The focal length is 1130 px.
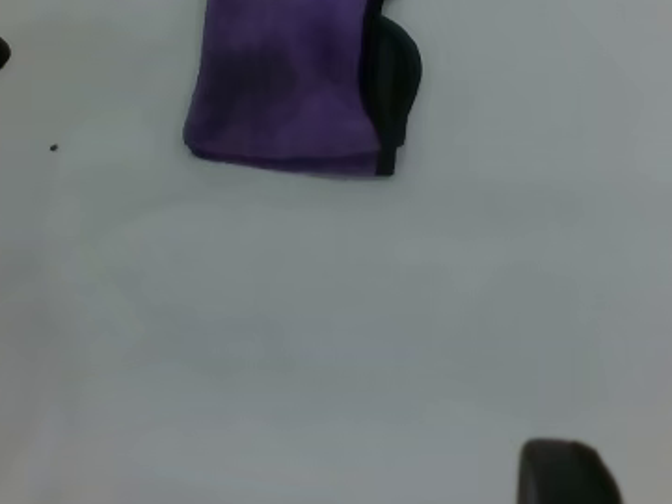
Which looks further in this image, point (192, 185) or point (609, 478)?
point (192, 185)

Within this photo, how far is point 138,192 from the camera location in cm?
55.7

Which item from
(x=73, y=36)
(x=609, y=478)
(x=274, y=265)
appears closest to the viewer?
(x=609, y=478)

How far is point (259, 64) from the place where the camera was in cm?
58.3

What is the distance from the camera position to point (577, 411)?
495mm

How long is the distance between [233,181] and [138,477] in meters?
0.154

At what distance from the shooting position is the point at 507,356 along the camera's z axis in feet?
1.666

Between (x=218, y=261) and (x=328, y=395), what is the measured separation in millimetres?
86

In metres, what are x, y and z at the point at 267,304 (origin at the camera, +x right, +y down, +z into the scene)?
(-0.032, 0.024, 0.524)

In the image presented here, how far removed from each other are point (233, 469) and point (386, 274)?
0.380 feet

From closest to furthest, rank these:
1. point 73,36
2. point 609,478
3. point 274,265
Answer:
point 609,478 → point 274,265 → point 73,36

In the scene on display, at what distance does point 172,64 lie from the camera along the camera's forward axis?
1.959 feet

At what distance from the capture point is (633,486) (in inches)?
18.80

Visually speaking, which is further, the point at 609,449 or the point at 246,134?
the point at 246,134

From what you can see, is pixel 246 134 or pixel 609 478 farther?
pixel 246 134

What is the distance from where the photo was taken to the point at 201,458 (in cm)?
48.7

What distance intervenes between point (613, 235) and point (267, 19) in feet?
0.690

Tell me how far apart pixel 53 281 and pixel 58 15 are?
0.555 ft

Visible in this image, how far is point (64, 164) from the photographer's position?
1.858 ft

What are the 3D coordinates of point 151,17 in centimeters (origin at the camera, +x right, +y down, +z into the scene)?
(-10.1, -12.9, 61.4)

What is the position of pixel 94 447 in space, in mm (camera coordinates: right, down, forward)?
(-105, 85, 491)

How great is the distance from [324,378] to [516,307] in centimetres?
9.3

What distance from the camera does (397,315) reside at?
520 mm
